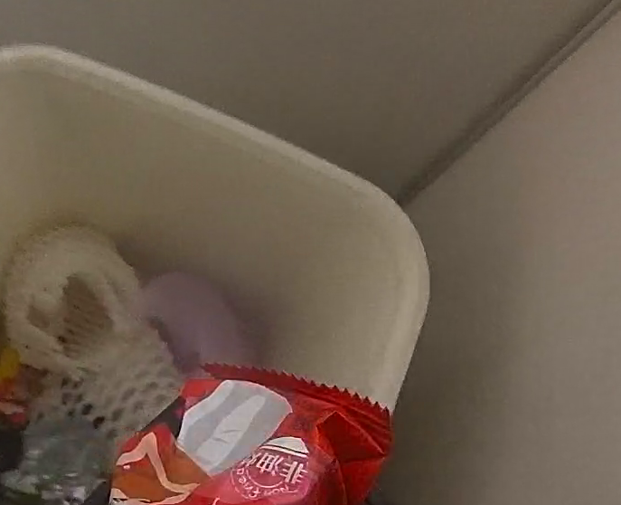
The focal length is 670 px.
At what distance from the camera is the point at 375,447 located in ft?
0.38

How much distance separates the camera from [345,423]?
114mm

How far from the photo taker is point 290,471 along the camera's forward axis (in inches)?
4.10

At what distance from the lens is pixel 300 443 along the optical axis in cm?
10.9

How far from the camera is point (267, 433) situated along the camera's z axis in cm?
11.1

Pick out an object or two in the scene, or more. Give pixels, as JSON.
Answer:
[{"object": "bin", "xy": [144, 140]}]

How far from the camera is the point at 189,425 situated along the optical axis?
11.3cm

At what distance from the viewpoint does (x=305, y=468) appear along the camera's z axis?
0.10m

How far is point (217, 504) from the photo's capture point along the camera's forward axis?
9.8 cm
